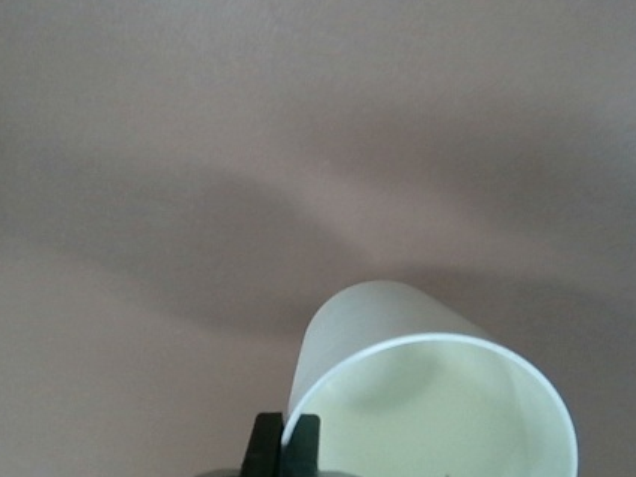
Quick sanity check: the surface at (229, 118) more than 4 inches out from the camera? yes
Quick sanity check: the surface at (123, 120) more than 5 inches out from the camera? yes
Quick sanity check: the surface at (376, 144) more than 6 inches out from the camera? yes
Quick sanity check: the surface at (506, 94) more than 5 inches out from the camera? yes
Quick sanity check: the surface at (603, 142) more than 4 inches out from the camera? yes
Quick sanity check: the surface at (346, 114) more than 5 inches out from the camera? yes
